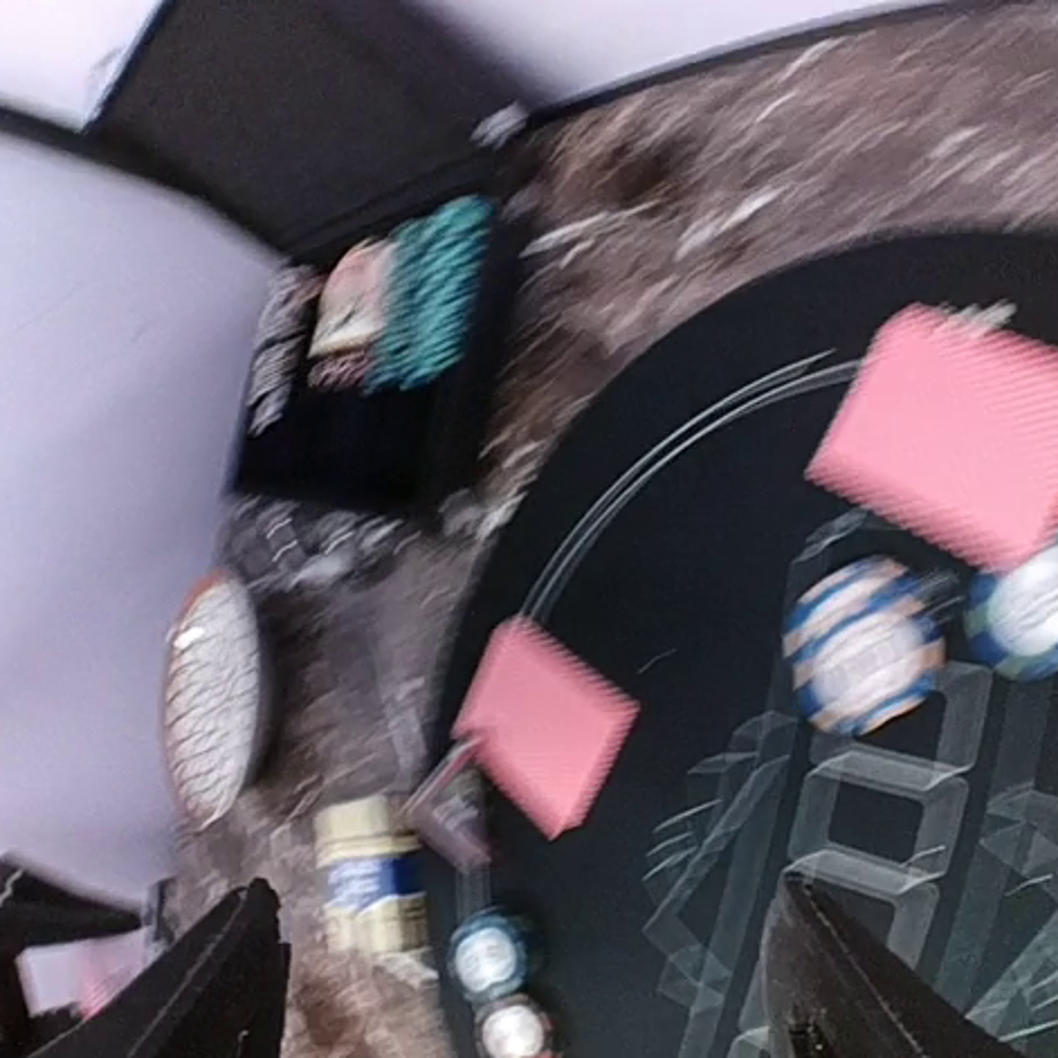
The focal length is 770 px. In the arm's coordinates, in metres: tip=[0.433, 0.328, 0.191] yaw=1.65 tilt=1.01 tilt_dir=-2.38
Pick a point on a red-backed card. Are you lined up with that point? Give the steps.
Red-backed card: at (546, 719)
Spot straight below the gripper: (922, 808)
Gap right in the image ≈ -0.167 m
Gap up in the image ≈ 0.038 m
Image right, in the arm's axes = (cos(yaw), sin(yaw)) = (cos(1.65), sin(1.65)) = (-0.079, 0.997)
Image up, in the arm's axes = (-sin(yaw), cos(yaw)) = (-0.997, -0.079)
Move = gap right × image right + gap up × image up = -0.167 × (-0.079, 0.997) + 0.038 × (-0.997, -0.079) = (-0.025, -0.170) m
Target = tip + move = (0.433, 0.328) + (-0.025, -0.170) = (0.408, 0.158) m
Distance to move = √((-0.025)² + (-0.170)²) = 0.172 m
Lined up (within 0.02 m)? 0.172 ≥ 0.02, so no
